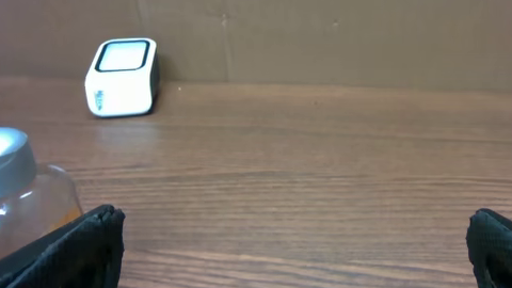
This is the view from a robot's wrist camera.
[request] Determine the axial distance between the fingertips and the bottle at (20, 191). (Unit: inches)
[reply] 2.6 inches.
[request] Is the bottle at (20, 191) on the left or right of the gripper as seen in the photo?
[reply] Left, no doubt.
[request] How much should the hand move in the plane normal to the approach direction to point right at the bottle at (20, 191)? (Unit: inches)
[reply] You'd move 5.7 inches to the left and 1.8 inches down.
